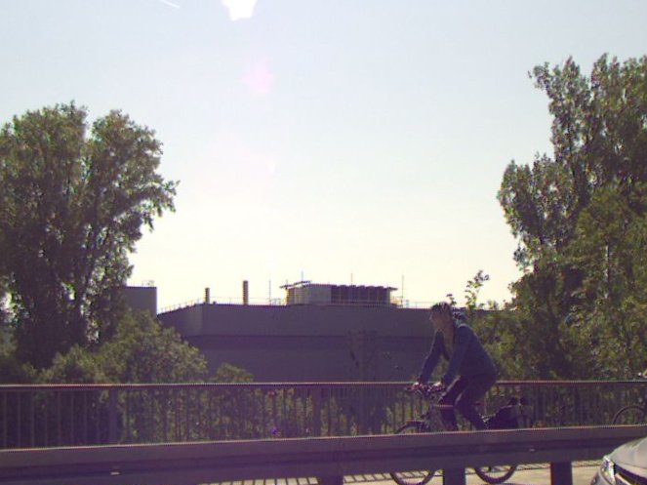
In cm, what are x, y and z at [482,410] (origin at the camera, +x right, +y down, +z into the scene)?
(165, 170, 1003)

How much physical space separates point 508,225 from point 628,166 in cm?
1098

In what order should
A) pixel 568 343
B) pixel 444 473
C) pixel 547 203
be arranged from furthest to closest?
pixel 547 203
pixel 568 343
pixel 444 473

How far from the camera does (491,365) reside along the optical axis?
10.2 meters

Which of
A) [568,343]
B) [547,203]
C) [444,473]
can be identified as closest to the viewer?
[444,473]

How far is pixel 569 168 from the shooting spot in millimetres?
79521

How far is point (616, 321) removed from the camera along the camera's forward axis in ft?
168

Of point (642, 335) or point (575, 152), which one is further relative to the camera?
point (575, 152)

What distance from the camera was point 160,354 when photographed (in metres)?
57.7

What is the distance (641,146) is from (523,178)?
908 centimetres

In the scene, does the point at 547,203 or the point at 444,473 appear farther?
the point at 547,203

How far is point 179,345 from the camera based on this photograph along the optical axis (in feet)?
194

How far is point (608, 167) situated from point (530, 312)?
106ft

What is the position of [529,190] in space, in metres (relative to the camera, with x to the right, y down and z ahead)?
(16.54, -3.87, 79.39)

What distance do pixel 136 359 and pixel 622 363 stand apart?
27822mm

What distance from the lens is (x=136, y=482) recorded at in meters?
6.60

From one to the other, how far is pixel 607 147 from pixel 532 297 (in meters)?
26.8

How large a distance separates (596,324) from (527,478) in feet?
137

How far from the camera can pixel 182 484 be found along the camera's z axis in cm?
685

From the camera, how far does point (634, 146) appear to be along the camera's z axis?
7275 cm

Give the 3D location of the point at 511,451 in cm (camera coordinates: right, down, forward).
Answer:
(168, 181, 857)

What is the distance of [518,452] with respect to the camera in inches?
338

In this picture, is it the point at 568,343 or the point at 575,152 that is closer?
the point at 568,343
